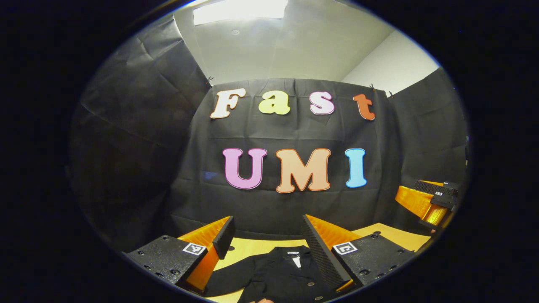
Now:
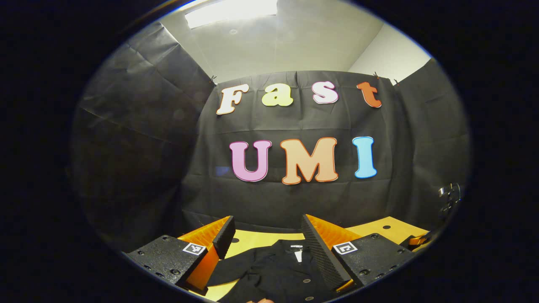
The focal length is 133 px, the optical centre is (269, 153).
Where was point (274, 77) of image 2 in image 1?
[272, 84]
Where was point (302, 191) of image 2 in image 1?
[296, 199]
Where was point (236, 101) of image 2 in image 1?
[232, 105]
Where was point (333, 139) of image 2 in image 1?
[327, 150]
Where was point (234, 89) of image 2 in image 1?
[230, 93]
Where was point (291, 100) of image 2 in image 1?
[288, 109]
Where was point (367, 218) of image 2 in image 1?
[358, 225]
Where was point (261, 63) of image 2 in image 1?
[257, 67]
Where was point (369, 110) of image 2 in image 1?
[363, 122]
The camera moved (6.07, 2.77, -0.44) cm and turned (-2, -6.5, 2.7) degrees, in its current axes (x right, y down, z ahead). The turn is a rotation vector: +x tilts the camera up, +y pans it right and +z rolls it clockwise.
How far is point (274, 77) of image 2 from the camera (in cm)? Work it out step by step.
Match in image 1: (272, 84)
Lens distortion: too large to triangulate
Depth ≈ 92.2 cm
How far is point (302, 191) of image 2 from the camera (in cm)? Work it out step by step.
Match in image 1: (296, 199)
Lens distortion: too large to triangulate
Depth ≈ 72.9 cm
